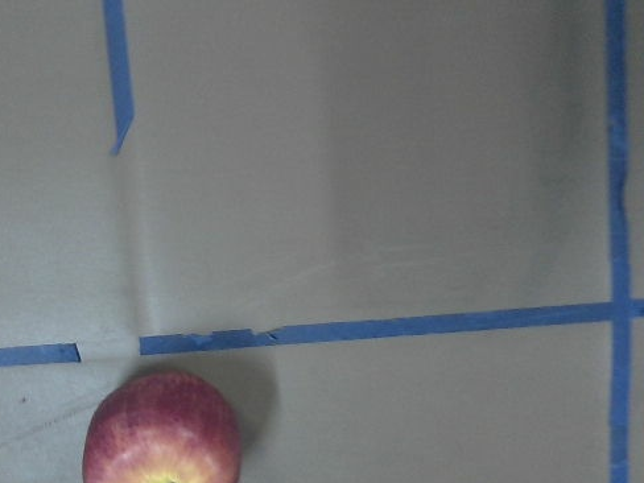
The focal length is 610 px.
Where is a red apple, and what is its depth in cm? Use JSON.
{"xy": [162, 444], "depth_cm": 27.3}
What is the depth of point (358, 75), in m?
0.30
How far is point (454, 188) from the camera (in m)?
0.30
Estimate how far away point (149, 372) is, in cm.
32.1
